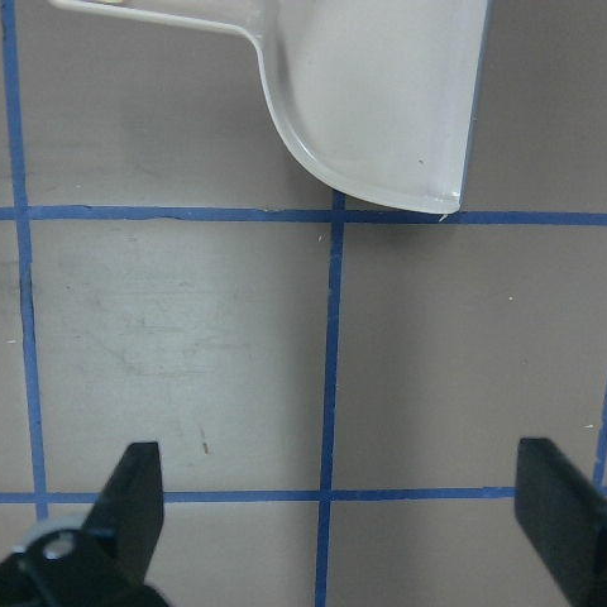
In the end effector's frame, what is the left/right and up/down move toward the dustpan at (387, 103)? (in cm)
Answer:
right 4.9 and up 12.5
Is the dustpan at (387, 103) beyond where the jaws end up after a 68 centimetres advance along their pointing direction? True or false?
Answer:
false
